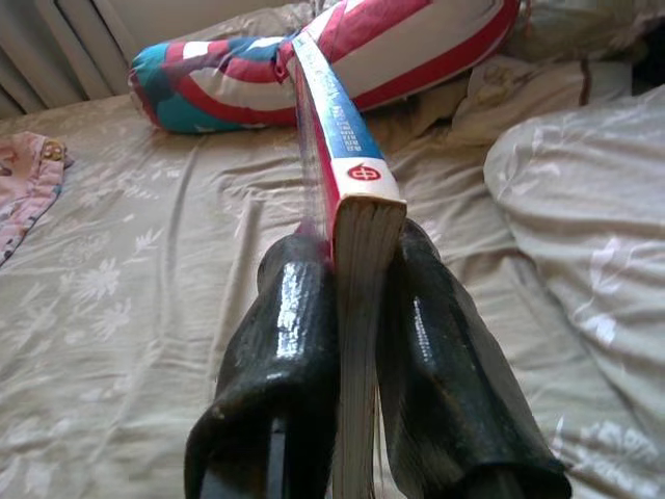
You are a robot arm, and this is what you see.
the camera and the book seen at (x=348, y=187) more than 20 centimetres apart? Reply YES or NO.
=> NO
So how far away from us is the spot at pixel (x=330, y=159) in this picture?
=> The spot at pixel (x=330, y=159) sits about 8.0 centimetres away.
Answer this for the image: the spot at pixel (x=261, y=201) closer to the camera than the spot at pixel (x=73, y=329)? Reply YES or NO.
=> NO
camera to the spot at pixel (x=144, y=243) longer than camera to the spot at pixel (x=630, y=402)? Reply YES or NO.
=> YES
